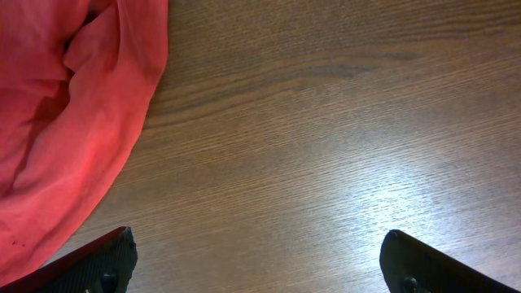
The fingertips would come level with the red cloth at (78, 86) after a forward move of 13.4 cm.
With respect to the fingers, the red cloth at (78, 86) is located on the left.
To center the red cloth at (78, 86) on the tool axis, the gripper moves 14.2 cm to the left and 2.8 cm up.
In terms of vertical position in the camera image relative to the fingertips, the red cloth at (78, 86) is further up.
